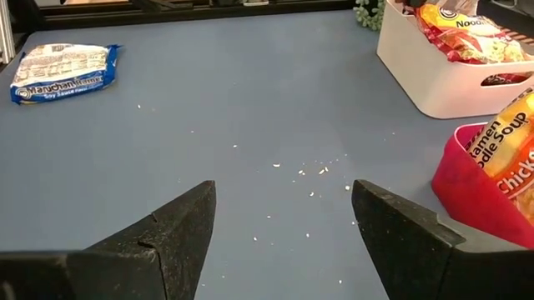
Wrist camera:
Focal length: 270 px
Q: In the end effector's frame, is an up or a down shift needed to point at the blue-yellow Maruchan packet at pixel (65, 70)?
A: up
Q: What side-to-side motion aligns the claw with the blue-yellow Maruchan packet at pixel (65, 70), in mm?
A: left: 285 mm
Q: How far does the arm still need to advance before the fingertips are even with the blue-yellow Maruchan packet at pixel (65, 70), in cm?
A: 28.5 cm
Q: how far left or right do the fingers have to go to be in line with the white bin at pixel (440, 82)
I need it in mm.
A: right: 187 mm
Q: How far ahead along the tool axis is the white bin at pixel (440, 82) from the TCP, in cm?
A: 21.9 cm
